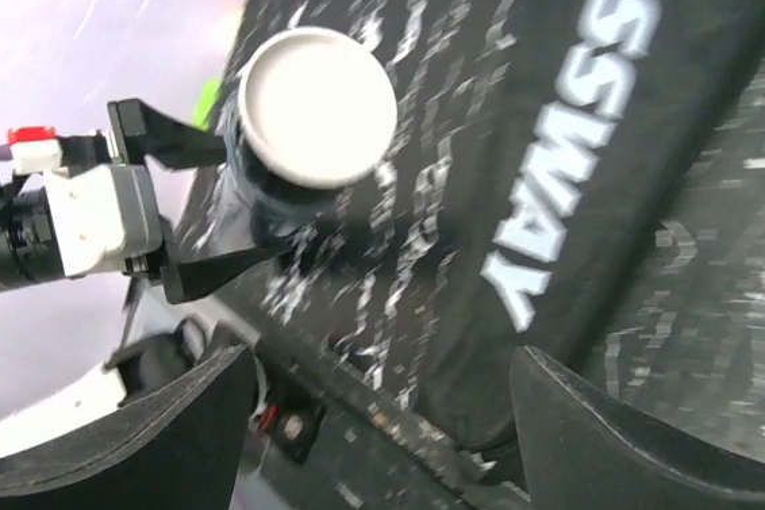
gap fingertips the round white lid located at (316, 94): 14.2 centimetres
